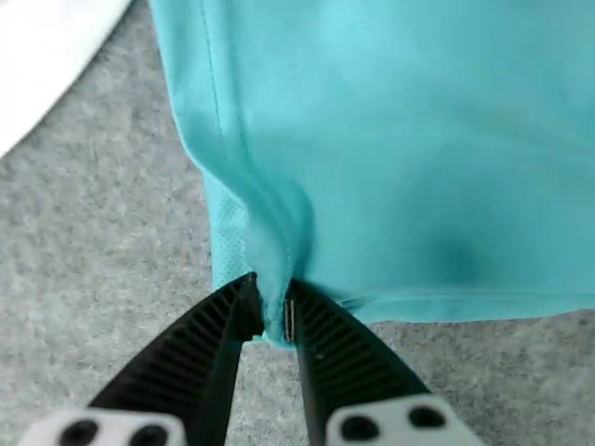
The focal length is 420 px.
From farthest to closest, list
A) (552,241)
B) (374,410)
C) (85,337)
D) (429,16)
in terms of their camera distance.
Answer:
(85,337) → (552,241) → (429,16) → (374,410)

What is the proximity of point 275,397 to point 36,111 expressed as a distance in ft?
0.456

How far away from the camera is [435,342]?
0.557 feet

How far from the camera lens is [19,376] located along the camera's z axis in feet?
0.571

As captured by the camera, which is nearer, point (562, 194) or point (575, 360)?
point (562, 194)

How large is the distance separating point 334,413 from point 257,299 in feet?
0.167

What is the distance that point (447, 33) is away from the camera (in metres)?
0.120

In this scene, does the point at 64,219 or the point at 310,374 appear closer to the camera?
the point at 310,374

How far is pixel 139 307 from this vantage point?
16.1cm

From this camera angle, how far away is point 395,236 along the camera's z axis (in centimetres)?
14.2

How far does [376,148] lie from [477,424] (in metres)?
0.137

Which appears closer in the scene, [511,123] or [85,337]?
[511,123]

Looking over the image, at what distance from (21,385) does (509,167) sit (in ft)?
0.667

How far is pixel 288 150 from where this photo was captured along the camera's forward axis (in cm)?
13.3

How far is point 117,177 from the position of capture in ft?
0.466

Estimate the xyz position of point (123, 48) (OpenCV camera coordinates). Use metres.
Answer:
(-0.049, -0.050, 0.127)

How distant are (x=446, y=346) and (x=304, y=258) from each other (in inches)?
2.91

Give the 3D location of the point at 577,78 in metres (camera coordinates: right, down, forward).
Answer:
(0.085, -0.041, 0.123)

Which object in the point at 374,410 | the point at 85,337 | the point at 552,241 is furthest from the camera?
the point at 85,337

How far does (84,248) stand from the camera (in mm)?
152

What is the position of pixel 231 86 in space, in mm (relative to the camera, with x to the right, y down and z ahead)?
(-16, -39, 125)

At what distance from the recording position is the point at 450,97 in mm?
126

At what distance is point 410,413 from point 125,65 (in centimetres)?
12.0
